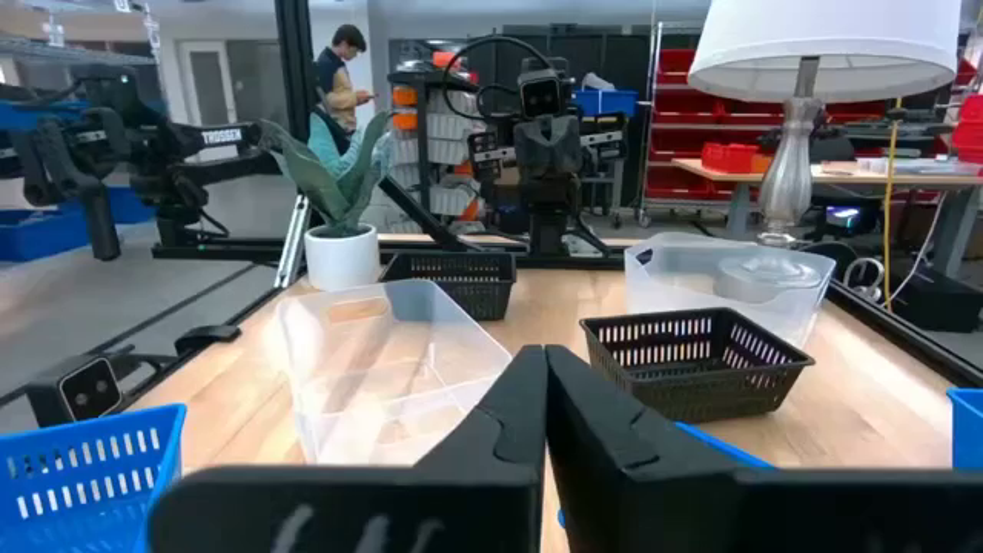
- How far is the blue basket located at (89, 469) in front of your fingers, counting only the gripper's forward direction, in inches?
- 5.7 in
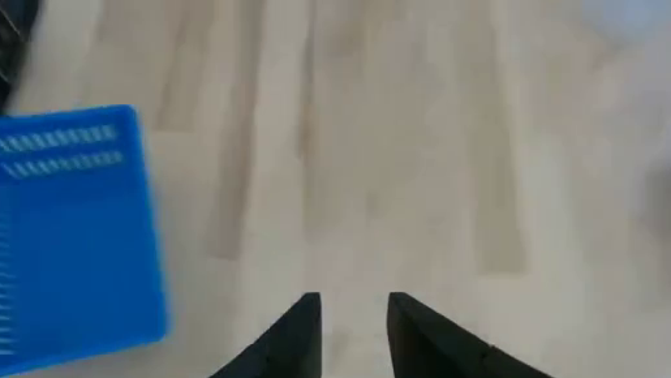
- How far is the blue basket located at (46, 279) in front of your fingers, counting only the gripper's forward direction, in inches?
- 6.2 in
